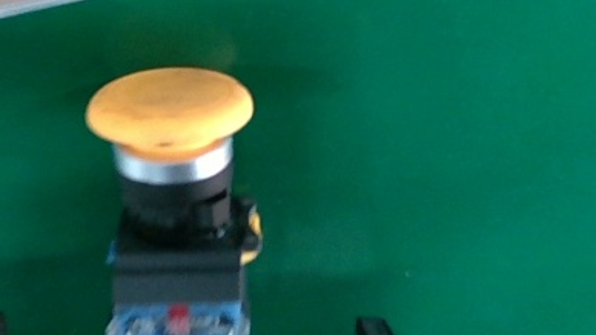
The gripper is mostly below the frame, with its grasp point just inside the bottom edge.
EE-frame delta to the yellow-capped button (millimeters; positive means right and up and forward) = [-2, 63, -20]
